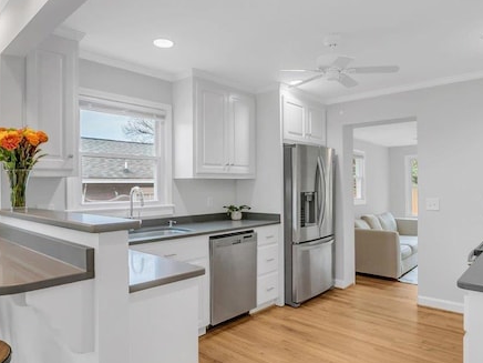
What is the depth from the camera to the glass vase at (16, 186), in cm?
202.5
